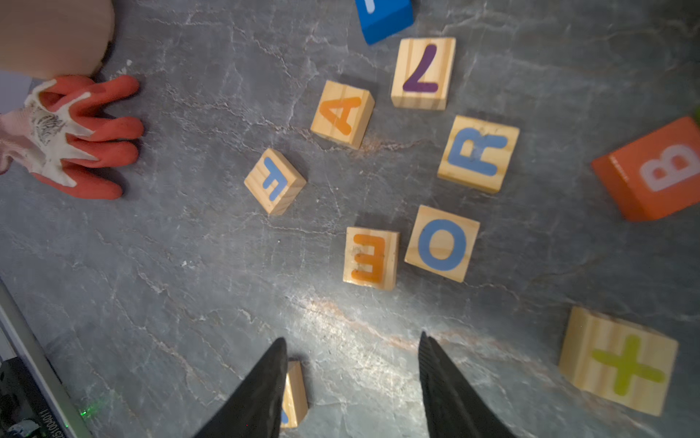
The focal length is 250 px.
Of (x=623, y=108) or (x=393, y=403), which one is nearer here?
(x=623, y=108)

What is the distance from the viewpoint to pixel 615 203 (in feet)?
0.367

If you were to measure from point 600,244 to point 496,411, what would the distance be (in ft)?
0.299

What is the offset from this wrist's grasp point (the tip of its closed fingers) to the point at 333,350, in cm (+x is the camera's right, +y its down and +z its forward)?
(-1.1, 2.9, 5.9)

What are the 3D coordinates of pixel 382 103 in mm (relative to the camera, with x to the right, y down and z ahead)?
(20, -62, 149)

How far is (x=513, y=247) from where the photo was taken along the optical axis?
0.124 m

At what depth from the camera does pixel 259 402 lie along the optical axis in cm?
7.3

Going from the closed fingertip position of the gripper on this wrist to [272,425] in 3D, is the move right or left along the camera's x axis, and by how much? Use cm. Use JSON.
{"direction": "left", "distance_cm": 2.7}

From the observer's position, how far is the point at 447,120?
0.137 m

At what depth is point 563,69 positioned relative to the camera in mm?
119

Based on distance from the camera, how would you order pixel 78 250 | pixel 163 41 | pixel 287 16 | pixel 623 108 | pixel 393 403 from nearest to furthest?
1. pixel 623 108
2. pixel 393 403
3. pixel 287 16
4. pixel 163 41
5. pixel 78 250

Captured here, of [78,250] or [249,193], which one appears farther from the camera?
[78,250]

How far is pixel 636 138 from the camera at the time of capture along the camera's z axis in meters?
0.110

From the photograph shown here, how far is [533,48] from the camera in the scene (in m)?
0.124

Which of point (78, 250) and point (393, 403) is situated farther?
point (78, 250)

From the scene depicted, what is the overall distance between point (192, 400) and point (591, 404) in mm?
252

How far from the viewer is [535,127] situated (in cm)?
12.3

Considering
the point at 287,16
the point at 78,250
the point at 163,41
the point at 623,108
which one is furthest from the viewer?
the point at 78,250

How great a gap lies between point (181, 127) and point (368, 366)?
0.221 metres

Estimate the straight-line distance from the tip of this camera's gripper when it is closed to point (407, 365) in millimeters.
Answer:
62

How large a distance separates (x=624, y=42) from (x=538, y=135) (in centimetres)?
5.0

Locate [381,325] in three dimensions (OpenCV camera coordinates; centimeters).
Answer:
(1.8, 6.1, 14.5)

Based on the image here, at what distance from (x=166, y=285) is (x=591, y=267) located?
28.1 cm

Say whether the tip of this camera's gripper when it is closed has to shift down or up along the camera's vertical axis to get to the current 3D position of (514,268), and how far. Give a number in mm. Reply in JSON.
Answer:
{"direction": "up", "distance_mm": 25}

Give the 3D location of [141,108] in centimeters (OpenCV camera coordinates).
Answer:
(-18.8, -8.8, 22.0)

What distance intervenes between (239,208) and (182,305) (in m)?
0.091

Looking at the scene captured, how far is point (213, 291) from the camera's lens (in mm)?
187
